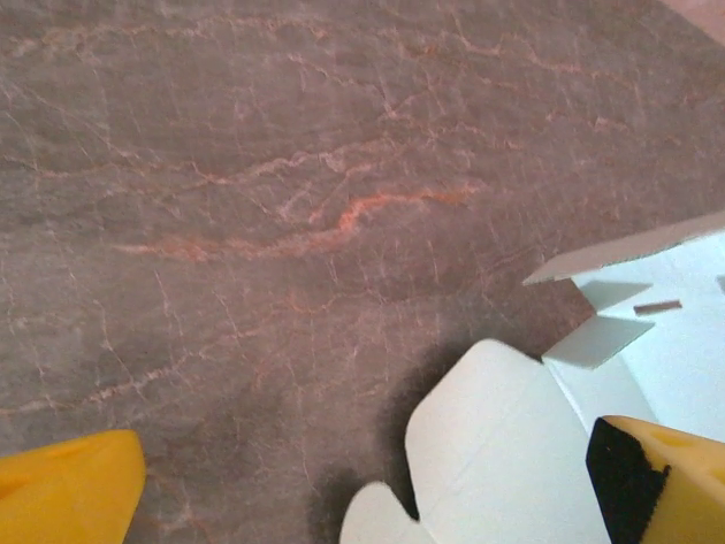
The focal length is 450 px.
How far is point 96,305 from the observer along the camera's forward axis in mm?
164

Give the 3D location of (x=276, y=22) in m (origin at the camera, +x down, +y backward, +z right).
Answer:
(-0.121, -0.219, -0.042)

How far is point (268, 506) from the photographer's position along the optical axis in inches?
6.99

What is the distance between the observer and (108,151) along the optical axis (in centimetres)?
17.5

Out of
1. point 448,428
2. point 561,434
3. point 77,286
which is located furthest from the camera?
point 561,434

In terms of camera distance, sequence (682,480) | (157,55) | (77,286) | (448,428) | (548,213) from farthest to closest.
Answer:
(548,213), (448,428), (157,55), (77,286), (682,480)

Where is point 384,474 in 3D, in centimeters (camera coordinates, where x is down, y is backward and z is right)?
(9.1, -20.2, 1.0)

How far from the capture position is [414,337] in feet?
0.73

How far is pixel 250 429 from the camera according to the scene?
180mm

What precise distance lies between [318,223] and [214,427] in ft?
0.32

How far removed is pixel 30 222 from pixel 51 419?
0.228ft

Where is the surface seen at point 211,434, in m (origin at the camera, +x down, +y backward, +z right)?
(0.063, -0.173, -0.058)

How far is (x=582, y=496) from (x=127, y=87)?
0.30 metres

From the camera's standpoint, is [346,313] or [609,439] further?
[346,313]

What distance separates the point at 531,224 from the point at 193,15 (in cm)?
20.9

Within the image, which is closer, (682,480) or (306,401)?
(682,480)

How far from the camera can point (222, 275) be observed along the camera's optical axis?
0.610ft

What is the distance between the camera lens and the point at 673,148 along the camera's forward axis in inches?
14.15

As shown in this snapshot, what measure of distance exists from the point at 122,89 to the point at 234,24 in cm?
6.2

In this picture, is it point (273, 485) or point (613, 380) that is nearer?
point (273, 485)

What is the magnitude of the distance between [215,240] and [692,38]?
1.520 ft

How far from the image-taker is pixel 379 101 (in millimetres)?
237

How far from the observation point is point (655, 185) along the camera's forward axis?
338 mm
